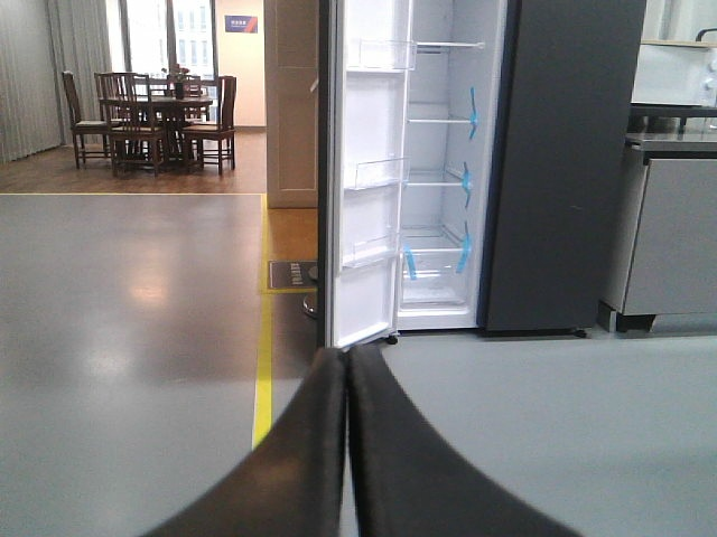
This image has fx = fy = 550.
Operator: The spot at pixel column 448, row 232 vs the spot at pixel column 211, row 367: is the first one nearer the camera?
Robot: No
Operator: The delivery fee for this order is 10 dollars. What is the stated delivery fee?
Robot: 10 dollars
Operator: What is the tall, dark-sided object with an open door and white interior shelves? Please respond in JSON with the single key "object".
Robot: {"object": "refrigerator"}
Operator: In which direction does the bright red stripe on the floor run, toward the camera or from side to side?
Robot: The stripe running toward the camera is yellow rather than red.
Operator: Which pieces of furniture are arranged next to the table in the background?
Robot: Dark wooden chairs are arranged next to the table.
